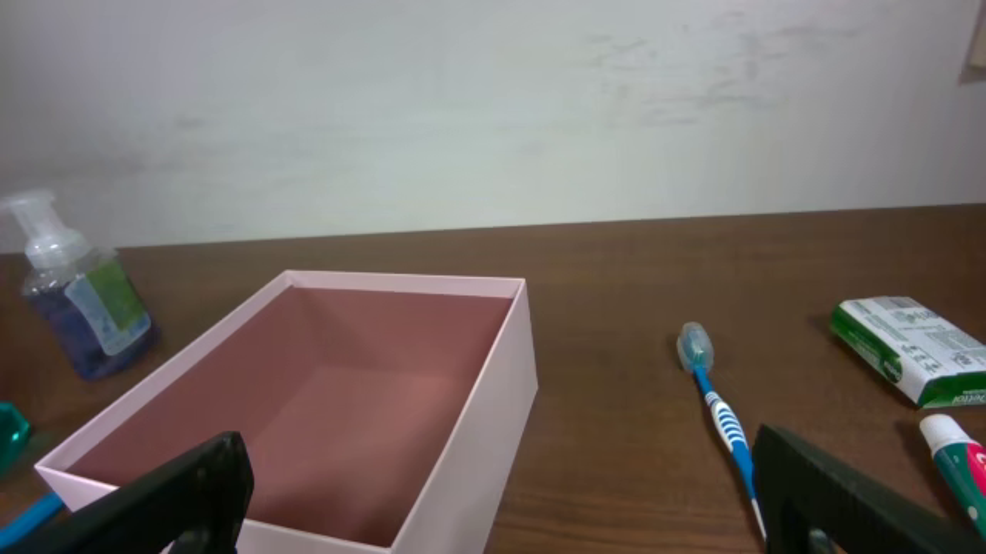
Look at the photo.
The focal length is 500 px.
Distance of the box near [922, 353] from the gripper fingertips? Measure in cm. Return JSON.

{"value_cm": 34.1}

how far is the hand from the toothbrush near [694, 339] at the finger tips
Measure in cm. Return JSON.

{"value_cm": 30.3}

